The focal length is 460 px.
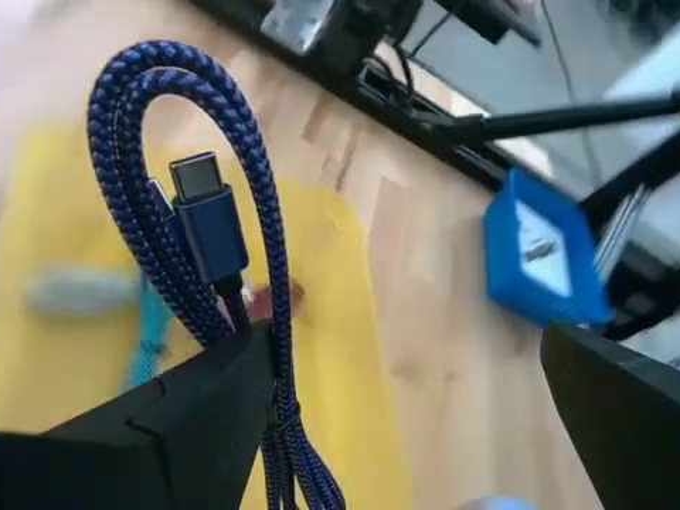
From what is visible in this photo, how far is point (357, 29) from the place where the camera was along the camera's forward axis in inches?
17.65

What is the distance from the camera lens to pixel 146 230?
3.45 inches

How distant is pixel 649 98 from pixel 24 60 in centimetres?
53.5

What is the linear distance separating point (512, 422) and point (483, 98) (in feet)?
7.21

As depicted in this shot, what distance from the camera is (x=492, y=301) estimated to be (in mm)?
432

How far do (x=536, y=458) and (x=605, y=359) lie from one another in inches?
13.08

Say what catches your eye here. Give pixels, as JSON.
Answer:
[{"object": "blue braided cable", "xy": [203, 242]}]

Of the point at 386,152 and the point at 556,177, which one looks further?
the point at 556,177

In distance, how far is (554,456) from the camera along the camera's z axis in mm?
367

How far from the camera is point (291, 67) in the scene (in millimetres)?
484

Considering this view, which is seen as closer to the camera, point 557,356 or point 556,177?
point 557,356

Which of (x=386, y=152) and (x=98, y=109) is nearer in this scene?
(x=98, y=109)

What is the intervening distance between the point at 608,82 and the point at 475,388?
12.296ft

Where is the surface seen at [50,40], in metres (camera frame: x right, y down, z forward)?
(-0.216, -0.161, 0.357)

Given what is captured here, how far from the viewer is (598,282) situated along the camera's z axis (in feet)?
1.43

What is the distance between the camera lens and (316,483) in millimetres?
121

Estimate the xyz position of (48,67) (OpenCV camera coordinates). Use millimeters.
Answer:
(-209, -135, 344)

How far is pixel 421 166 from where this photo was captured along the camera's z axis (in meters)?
0.50
